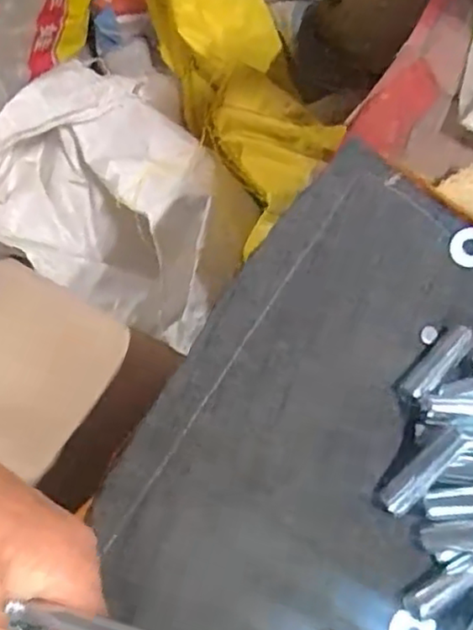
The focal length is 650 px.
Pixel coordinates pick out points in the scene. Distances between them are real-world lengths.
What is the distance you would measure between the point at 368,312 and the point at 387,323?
1.1 cm

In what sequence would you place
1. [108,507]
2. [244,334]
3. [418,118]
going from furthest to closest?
[418,118] > [244,334] > [108,507]

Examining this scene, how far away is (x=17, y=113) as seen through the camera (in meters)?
0.688

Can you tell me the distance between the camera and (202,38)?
81.3cm

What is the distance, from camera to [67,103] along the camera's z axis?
2.351 feet

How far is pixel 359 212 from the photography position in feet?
1.021

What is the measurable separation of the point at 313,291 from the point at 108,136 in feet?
1.683

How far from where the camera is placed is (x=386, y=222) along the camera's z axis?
0.312 metres

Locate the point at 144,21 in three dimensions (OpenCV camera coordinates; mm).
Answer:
(-134, -425, 917)

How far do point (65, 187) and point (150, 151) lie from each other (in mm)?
117

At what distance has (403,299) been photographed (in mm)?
308

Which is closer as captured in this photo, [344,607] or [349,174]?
[344,607]

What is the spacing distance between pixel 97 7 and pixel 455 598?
894 mm

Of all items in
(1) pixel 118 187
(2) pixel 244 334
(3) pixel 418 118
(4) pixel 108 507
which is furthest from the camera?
(1) pixel 118 187

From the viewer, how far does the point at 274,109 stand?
2.226 feet

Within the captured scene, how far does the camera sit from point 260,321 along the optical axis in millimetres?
287

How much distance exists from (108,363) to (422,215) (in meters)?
0.191

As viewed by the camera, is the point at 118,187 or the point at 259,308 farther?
the point at 118,187

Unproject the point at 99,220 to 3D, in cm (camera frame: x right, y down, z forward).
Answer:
(-16.7, -11.5, 78.4)

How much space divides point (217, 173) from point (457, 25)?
358 mm

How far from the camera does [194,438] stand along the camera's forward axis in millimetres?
273

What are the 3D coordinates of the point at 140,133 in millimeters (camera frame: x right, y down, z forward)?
(-110, -209, 734)

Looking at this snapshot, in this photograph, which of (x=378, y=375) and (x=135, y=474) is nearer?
(x=135, y=474)
